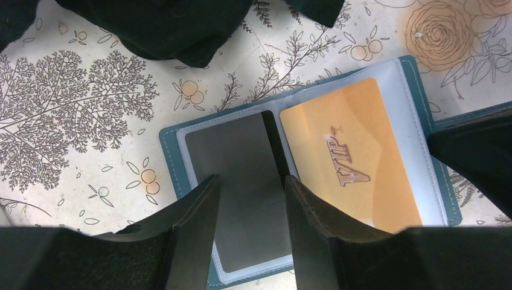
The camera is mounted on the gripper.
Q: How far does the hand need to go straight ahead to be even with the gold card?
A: About 1.4 centimetres.
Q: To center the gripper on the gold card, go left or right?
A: Going by the photo, right.
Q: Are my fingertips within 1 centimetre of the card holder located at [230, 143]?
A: Nope
